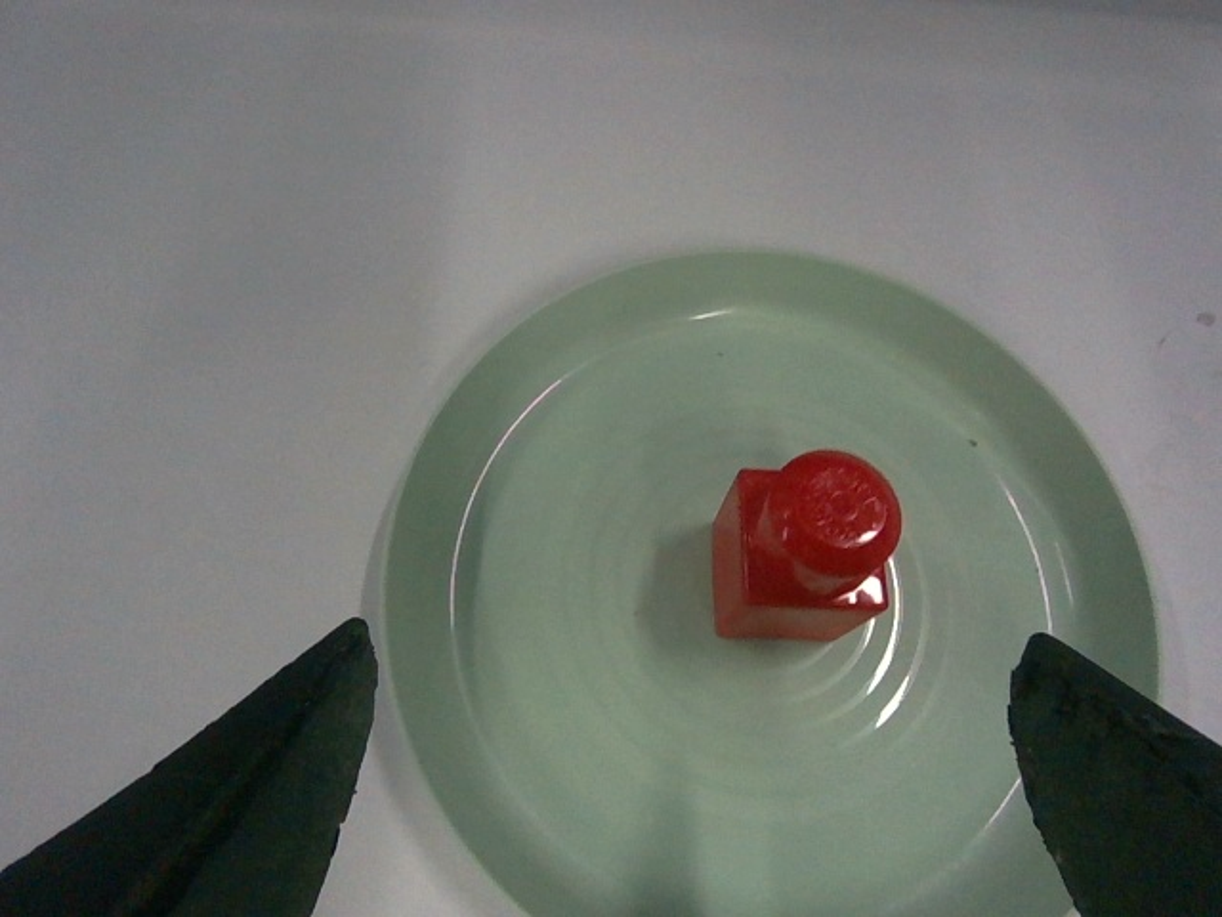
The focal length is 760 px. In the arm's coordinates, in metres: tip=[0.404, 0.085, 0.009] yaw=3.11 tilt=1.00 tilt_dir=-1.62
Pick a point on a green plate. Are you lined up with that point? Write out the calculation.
Green plate: at (575, 763)
Going straight down, the gripper lands at: (652, 736)
Gap right in the image ≈ -0.018 m
Gap up in the image ≈ -0.007 m
Image right, in the arm's axes = (cos(yaw), sin(yaw)) = (cos(3.11), sin(3.11)) = (-1.000, 0.032)
Image up, in the arm's axes = (-sin(yaw), cos(yaw)) = (-0.032, -1.000)
Move = gap right · image right + gap up · image up = -0.018 · (-1.000, 0.032) + (-0.007) · (-0.032, -1.000) = (0.018, 0.006) m
Target = tip + move = (0.404, 0.085) + (0.018, 0.006) = (0.422, 0.091) m
Length of the move = √(0.018² + 0.006²) = 0.019 m
Lined up (within 0.02 m)? 0.019 < 0.02, so yes
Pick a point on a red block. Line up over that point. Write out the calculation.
Red block: at (802, 551)
Going straight down, the gripper lands at: (652, 736)
Gap right in the image ≈ 0.026 m
Gap up in the image ≈ 0.028 m
Image right, in the arm's axes = (cos(yaw), sin(yaw)) = (cos(3.11), sin(3.11)) = (-1.000, 0.032)
Image up, in the arm's axes = (-sin(yaw), cos(yaw)) = (-0.032, -1.000)
Move = gap right · image right + gap up · image up = 0.026 · (-1.000, 0.032) + 0.028 · (-0.032, -1.000) = (-0.027, -0.027) m
Target = tip + move = (0.404, 0.085) + (-0.027, -0.027) = (0.377, 0.058) m
Length of the move = √((-0.027)² + (-0.027)²) = 0.038 m
Lined up before moving (within 0.02 m)? 0.038 ≥ 0.02, so no
